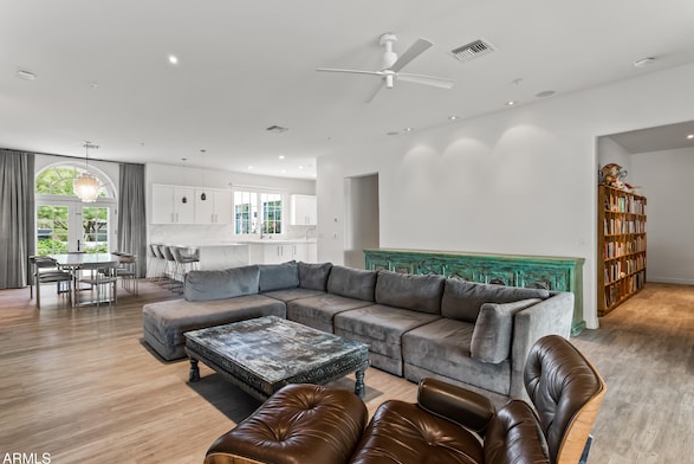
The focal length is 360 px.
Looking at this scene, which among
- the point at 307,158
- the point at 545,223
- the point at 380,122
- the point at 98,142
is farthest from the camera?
the point at 307,158

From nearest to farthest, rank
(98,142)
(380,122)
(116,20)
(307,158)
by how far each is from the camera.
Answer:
(116,20), (380,122), (98,142), (307,158)

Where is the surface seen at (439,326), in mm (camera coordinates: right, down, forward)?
(814, 828, 3153)

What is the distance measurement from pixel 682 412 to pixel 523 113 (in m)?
3.89

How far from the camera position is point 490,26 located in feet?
9.95

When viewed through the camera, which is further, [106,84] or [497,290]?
[106,84]

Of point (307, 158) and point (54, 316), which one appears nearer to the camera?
point (54, 316)

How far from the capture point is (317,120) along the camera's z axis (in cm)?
570

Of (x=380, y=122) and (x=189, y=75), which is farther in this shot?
(x=380, y=122)

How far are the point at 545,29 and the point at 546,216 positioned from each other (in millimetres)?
2559

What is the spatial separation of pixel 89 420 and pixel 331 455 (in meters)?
1.94

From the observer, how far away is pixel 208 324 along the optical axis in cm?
353

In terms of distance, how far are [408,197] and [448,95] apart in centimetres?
225

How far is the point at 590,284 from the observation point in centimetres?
448

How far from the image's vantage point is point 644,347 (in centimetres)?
375

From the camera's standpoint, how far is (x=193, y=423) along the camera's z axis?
7.74 feet

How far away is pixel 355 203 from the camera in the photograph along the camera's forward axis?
26.4ft

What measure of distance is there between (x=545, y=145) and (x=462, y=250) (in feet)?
6.30

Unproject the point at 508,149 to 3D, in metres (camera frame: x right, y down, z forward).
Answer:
(2.37, -1.21, 5.22)

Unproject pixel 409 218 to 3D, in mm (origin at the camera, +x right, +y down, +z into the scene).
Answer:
(1150, -253, 6535)

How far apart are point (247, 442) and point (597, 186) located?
513cm

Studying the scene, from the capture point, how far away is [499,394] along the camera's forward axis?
8.30 ft

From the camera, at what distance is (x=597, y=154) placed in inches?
182
